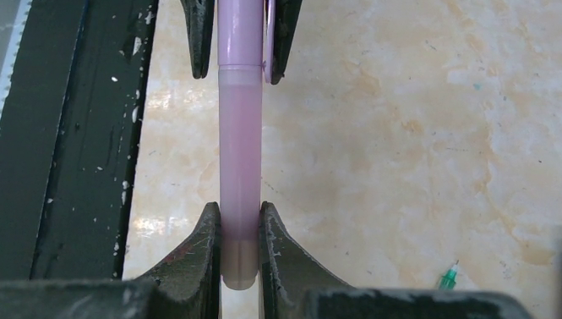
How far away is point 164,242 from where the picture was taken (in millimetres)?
255

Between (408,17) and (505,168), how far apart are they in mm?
140

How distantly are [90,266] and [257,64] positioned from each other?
214 millimetres

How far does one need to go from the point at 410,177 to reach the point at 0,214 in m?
0.305

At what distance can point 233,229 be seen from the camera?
11.2cm

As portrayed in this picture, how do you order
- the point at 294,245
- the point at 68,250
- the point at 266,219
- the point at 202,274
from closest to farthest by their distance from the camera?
the point at 202,274 < the point at 294,245 < the point at 266,219 < the point at 68,250

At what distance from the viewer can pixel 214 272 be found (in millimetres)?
82

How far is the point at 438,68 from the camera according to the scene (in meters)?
0.292

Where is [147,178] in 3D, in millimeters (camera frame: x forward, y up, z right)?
(270, -15, -102)

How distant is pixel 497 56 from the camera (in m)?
0.294

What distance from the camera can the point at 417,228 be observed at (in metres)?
0.255

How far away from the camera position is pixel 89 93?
11.50 inches

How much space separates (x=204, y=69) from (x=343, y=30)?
21.3 centimetres

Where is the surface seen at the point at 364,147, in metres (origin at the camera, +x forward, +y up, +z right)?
(0.274, 0.009, 0.061)

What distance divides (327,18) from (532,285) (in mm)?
242

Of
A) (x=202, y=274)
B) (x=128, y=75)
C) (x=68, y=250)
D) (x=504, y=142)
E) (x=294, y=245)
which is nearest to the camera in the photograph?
(x=202, y=274)

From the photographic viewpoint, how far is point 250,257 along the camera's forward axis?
0.301 ft

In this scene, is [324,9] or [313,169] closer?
[313,169]

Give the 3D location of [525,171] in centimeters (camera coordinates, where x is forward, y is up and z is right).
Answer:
(26.5, -0.8, 16.9)

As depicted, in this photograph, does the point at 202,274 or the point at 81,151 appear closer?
the point at 202,274

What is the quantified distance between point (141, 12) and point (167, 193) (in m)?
0.169

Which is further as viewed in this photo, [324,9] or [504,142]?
[324,9]

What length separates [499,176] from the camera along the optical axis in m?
0.264
